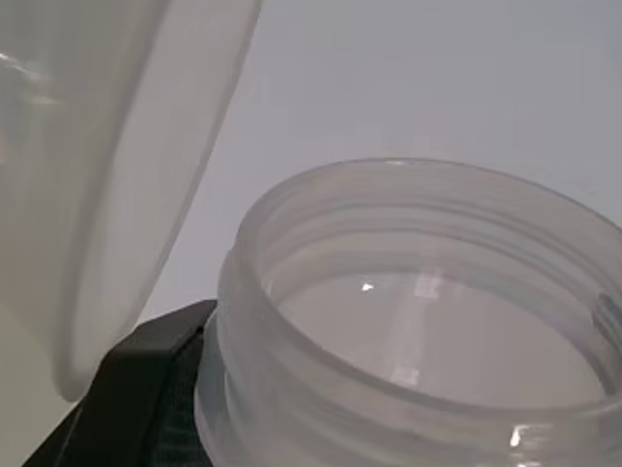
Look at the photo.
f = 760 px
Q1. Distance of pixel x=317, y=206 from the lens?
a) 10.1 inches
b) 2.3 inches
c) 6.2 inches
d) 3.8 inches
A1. d)

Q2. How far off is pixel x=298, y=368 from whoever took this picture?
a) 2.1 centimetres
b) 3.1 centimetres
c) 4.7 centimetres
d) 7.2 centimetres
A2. d)

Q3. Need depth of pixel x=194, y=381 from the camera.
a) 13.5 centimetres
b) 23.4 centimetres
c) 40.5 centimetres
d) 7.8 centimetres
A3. d)

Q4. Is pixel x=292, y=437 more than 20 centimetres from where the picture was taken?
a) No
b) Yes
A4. a)

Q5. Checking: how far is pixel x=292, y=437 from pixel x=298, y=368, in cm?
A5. 0.7 centimetres

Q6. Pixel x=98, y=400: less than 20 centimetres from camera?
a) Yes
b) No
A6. a)

